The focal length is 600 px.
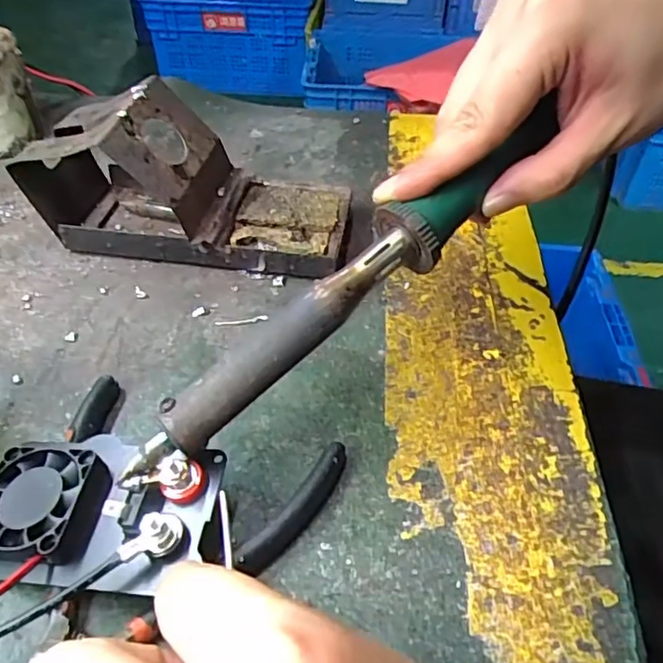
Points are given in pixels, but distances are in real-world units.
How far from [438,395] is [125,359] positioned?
153mm

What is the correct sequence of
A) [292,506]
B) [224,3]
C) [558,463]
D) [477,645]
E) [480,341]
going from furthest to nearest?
[224,3], [480,341], [558,463], [292,506], [477,645]

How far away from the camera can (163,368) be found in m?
0.29

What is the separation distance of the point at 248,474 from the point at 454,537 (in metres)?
0.09

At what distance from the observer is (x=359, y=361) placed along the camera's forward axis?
29.8cm

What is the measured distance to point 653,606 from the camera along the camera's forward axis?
32.3 cm

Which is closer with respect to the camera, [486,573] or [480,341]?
[486,573]

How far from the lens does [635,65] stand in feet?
0.72

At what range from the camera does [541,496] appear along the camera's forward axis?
9.71 inches

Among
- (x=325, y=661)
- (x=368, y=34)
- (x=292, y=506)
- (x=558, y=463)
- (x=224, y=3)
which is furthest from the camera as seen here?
(x=224, y=3)

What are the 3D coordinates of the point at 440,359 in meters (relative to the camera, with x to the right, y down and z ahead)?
(0.054, 0.014, 0.300)

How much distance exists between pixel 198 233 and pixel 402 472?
17.0cm

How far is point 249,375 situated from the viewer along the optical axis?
0.22 metres

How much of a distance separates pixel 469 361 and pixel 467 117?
0.12 m

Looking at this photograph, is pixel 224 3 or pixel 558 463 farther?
pixel 224 3

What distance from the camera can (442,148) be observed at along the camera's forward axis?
0.781ft

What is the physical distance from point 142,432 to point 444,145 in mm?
178

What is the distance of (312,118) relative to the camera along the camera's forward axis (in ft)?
1.55

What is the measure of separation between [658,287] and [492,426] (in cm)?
137.4

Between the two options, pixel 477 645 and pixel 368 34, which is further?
pixel 368 34

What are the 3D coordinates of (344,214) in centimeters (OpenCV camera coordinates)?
(0.8, -6.9, 35.5)

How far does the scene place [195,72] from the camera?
201.5cm

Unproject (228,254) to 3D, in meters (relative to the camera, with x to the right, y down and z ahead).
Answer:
(-0.058, -0.043, 0.334)
